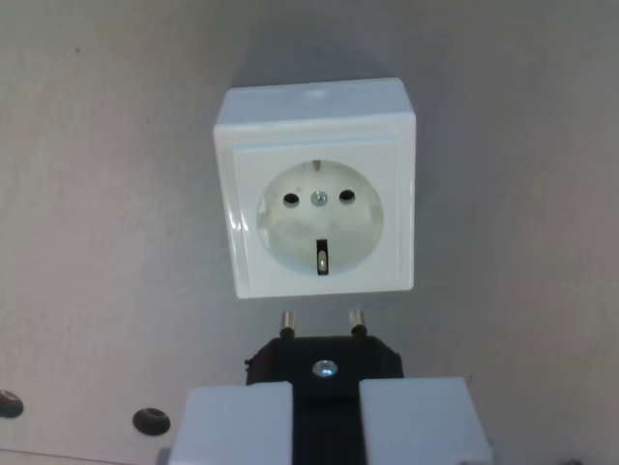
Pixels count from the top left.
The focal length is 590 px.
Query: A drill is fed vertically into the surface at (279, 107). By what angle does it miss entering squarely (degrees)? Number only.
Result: 88
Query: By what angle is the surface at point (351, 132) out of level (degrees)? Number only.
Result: 23
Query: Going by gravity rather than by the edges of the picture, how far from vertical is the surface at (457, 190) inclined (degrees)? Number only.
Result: 90
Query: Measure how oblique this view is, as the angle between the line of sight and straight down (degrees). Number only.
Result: 25
